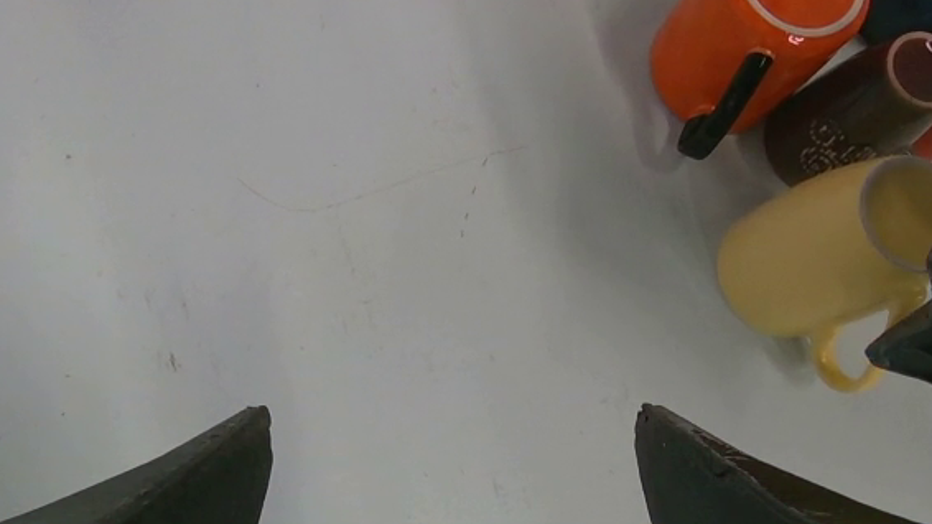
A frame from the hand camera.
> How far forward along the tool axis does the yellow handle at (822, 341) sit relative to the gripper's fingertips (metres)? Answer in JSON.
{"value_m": 0.146}
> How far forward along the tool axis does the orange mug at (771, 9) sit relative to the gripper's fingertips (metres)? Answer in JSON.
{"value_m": 0.244}
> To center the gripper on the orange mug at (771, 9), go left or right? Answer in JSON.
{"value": "right"}
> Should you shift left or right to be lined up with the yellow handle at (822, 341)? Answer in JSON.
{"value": "right"}
